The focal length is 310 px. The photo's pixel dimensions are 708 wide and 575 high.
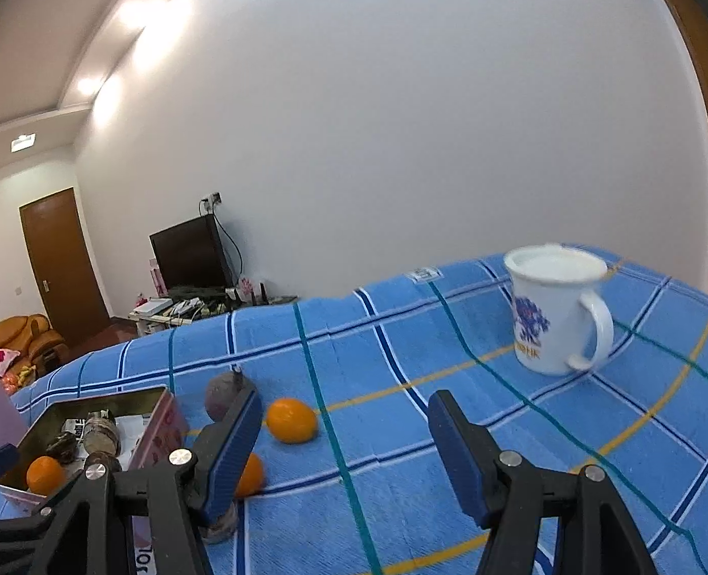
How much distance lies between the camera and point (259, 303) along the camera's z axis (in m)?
1.50

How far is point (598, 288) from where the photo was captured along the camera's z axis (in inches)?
7.83

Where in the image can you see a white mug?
[556, 312]

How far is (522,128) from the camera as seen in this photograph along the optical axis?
892 millimetres

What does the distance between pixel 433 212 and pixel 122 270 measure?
316.0 centimetres

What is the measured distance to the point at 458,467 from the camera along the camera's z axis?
7.9 cm

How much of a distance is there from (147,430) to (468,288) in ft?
1.13

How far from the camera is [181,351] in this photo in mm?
309

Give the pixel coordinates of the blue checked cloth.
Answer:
(438, 473)

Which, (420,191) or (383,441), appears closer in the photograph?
(383,441)

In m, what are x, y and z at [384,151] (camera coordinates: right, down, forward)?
(0.123, -0.550, 1.173)

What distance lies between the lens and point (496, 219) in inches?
42.09

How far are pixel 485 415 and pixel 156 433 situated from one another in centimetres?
26.3

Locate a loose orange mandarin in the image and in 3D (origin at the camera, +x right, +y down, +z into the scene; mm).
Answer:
(291, 420), at (-47, 99, 217)

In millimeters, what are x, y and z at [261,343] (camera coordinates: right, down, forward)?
(-97, 57, 313)

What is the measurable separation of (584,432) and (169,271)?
90.29 inches

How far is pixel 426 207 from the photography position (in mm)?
1183

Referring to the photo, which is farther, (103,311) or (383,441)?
(103,311)

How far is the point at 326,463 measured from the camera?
19.6 cm

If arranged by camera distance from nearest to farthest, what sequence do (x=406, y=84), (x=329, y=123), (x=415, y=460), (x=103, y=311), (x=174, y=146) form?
(x=415, y=460) → (x=406, y=84) → (x=329, y=123) → (x=174, y=146) → (x=103, y=311)
